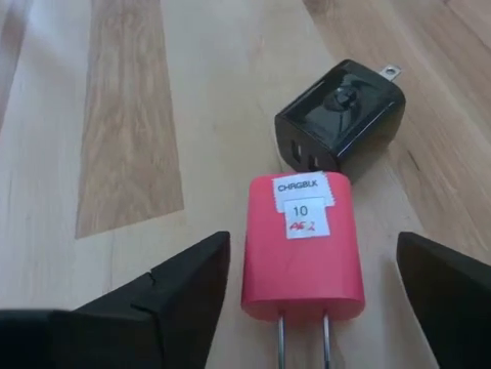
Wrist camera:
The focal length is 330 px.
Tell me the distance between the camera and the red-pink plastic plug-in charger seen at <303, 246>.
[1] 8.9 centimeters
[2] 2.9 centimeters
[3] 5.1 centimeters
1

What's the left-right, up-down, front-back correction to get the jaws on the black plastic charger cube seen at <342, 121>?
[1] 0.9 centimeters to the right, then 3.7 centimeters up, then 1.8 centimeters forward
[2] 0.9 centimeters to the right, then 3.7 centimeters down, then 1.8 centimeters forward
1

